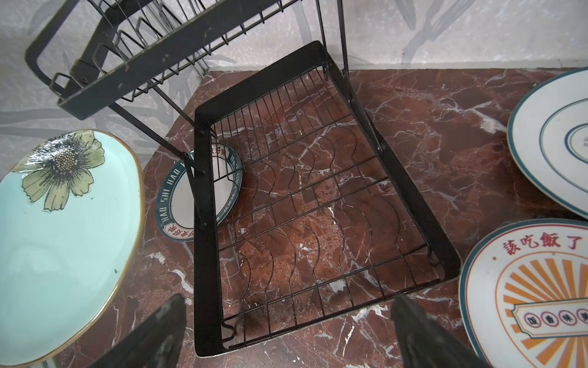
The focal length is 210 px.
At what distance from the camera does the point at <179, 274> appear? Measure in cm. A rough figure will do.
37 cm
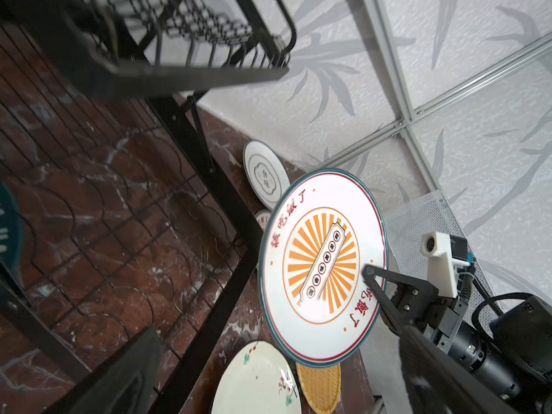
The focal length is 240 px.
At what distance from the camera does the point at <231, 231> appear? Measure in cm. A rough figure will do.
47 cm
